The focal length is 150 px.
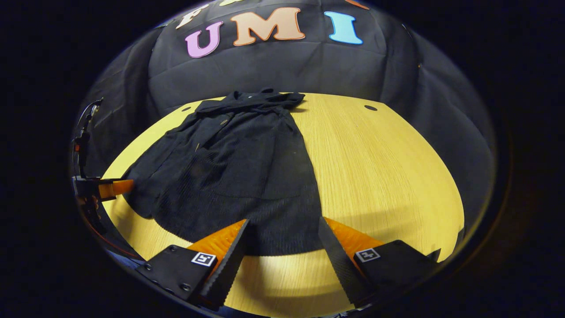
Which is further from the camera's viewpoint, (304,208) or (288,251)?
(304,208)

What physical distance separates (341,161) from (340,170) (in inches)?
0.88

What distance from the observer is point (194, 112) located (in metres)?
0.333

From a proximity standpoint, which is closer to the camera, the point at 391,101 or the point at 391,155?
the point at 391,155

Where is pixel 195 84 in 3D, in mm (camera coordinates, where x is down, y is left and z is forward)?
(-586, 492, 594)

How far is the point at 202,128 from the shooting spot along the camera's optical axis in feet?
0.950

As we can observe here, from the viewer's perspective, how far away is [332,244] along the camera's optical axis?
0.101 meters

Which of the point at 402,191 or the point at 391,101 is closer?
the point at 402,191

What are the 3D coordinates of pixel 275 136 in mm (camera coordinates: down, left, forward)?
(-74, 7, 251)

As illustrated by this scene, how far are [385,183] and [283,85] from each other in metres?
0.649

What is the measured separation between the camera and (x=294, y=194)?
6.59 inches

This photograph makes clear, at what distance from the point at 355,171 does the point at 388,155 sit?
0.099m

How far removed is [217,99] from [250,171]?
614 mm

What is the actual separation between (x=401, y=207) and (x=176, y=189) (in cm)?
30.3

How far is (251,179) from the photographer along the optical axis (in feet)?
0.608

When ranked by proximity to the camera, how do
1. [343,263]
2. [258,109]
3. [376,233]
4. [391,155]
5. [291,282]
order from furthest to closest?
[258,109]
[391,155]
[376,233]
[291,282]
[343,263]

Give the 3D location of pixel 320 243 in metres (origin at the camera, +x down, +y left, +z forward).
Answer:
(0.079, -0.041, 0.125)

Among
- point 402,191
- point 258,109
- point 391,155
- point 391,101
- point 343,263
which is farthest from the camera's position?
point 391,101

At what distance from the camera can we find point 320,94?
51.0cm

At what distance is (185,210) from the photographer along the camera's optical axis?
0.490 feet

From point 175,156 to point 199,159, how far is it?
83 mm

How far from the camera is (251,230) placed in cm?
13.8

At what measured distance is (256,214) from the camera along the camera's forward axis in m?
0.150
